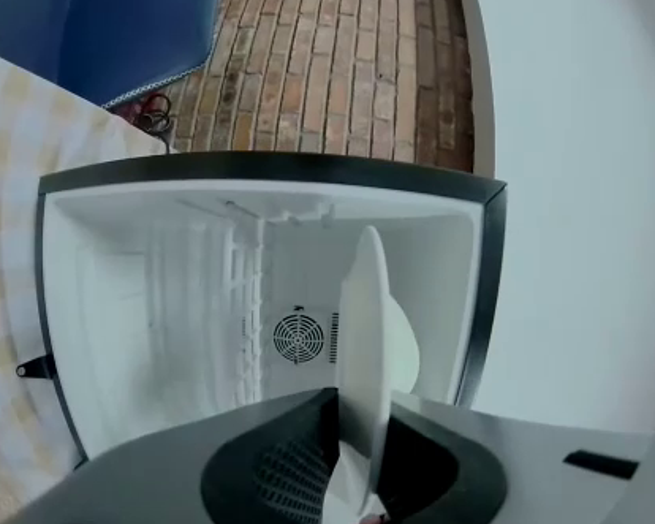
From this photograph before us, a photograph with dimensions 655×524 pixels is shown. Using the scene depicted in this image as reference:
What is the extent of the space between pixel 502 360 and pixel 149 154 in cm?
86.0

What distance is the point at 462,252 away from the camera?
158mm

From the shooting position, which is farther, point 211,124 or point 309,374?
point 211,124

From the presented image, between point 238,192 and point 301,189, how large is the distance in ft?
0.155

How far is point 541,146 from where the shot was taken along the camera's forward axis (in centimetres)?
40.9

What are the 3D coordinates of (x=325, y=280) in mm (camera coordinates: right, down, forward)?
(-4, 29, 362)

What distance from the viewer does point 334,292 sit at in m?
0.363

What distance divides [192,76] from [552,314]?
1163 mm

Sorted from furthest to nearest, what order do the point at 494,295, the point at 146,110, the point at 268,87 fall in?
the point at 268,87 → the point at 146,110 → the point at 494,295

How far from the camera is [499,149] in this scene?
0.415 metres

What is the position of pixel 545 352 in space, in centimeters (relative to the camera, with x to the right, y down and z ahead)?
(54.8, 22.5, 44.3)

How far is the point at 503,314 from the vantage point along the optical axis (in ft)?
1.449

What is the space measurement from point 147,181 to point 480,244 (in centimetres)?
25.4

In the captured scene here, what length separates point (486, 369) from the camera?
1.479 feet

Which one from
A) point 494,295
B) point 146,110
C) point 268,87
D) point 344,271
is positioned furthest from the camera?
point 268,87

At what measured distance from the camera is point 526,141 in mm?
411

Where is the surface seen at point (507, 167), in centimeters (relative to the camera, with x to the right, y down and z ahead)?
(38.1, -21.0, 41.8)

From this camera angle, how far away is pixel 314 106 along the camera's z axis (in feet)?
1.810

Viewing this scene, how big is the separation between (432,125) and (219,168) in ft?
1.952

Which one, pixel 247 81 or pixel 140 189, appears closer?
pixel 140 189

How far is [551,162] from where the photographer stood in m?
0.411

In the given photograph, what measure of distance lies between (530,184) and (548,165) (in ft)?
0.274

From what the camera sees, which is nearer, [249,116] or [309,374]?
[309,374]
